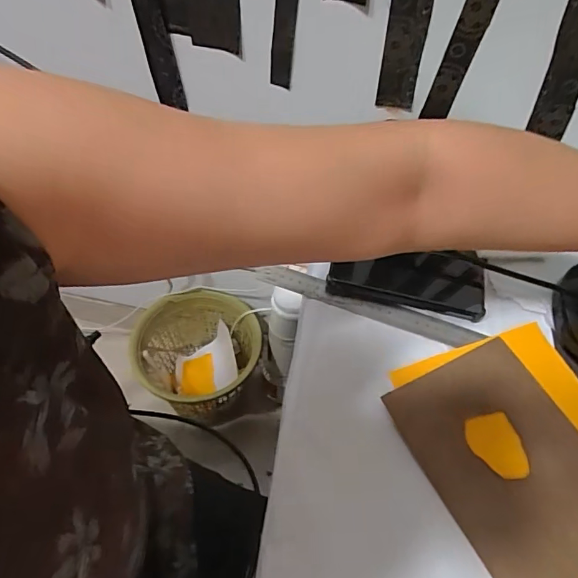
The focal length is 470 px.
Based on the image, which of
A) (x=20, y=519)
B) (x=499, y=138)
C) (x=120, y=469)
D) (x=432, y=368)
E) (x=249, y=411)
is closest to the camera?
(x=20, y=519)

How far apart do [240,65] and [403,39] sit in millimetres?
209

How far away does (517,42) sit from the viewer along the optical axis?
497mm

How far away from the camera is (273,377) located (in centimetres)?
107.9

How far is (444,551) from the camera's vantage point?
35.3 centimetres

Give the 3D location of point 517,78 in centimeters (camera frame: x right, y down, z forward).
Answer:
(26.1, -24.0, 52.9)

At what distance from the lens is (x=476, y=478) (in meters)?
0.396

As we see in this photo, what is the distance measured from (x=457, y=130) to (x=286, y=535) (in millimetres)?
321

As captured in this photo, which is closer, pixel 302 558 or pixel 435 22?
pixel 302 558

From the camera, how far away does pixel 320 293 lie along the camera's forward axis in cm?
49.7

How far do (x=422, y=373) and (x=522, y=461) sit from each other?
4.37 inches

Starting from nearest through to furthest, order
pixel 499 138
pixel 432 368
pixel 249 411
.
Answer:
pixel 499 138
pixel 432 368
pixel 249 411

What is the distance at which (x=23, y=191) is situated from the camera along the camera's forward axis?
0.168 m

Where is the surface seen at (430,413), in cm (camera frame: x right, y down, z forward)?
(12.9, 11.4, 42.2)

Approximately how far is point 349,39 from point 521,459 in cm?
48.0

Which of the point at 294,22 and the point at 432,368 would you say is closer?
the point at 432,368

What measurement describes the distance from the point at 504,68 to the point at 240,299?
0.682m

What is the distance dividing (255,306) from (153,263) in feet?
2.680

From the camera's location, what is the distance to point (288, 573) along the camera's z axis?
13.89 inches

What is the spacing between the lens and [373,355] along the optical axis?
45.4cm

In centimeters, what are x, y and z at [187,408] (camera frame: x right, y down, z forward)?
(-22.3, 26.4, 102.9)

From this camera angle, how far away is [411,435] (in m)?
0.413

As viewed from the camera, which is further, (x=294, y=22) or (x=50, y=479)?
(x=294, y=22)
